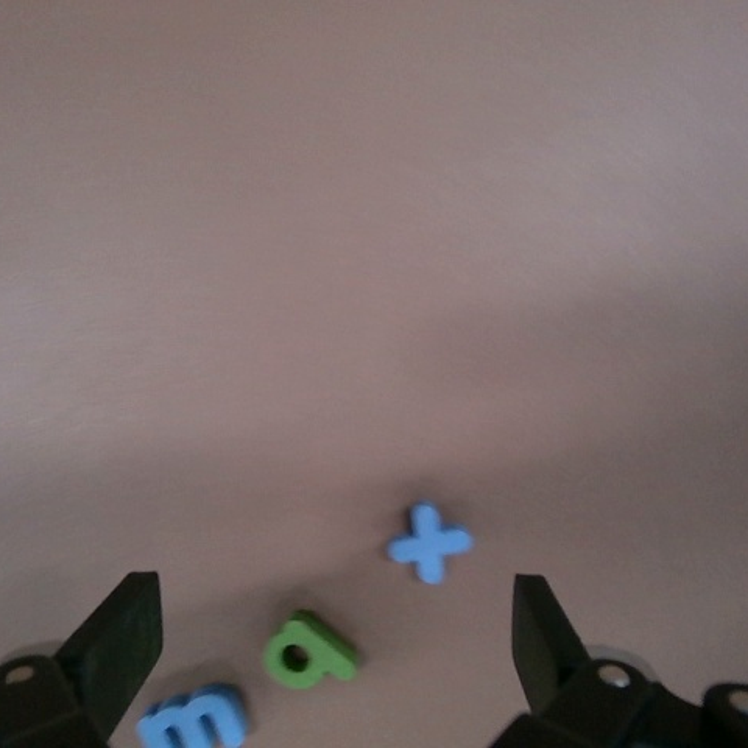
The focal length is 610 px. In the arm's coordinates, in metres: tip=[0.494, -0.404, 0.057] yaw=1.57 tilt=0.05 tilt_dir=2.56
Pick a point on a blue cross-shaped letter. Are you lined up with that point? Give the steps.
Blue cross-shaped letter: pixel (433, 541)
Where the gripper would land: (343, 535)
Error right in the picture ≈ 0.033 m
Error up in the picture ≈ 0.000 m
Picture right, in the arm's axes = (cos(yaw), sin(yaw)) = (cos(1.57), sin(1.57)) = (0.001, 1.000)
Picture up, in the arm's axes = (-sin(yaw), cos(yaw)) = (-1.000, 0.001)
Move = error right × picture right + error up × picture up = 0.033 × (0.001, 1.000) + 0.000 × (-1.000, 0.001) = (0.000, 0.033) m
Target = tip + move = (0.494, -0.404) + (0.000, 0.033) = (0.494, -0.371) m
Length of the move = √(0.000² + 0.033²) = 0.033 m
Lined up (within 0.02 m)? 0.033 ≥ 0.02, so no
